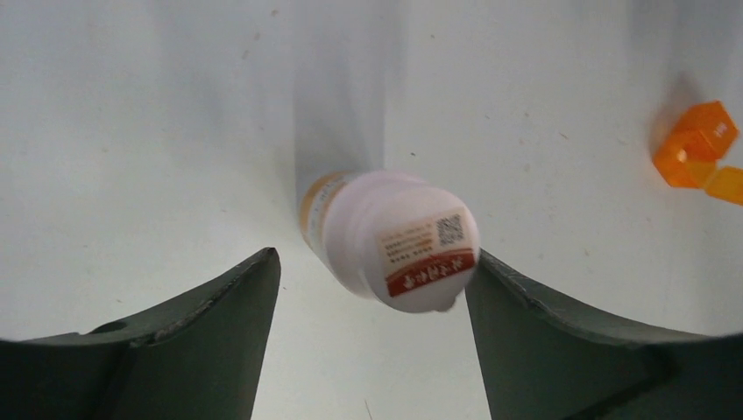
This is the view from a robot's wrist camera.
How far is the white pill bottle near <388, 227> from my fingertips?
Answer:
0.039 meters
